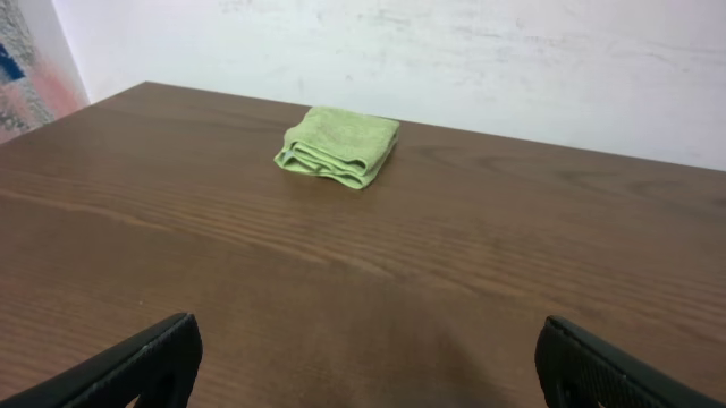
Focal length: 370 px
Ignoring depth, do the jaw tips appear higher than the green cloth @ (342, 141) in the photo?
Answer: no
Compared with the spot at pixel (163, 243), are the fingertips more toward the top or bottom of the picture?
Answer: bottom
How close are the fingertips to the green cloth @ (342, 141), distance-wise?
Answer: 393 mm
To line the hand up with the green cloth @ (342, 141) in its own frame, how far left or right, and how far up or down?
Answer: 31 mm left; 62 mm down
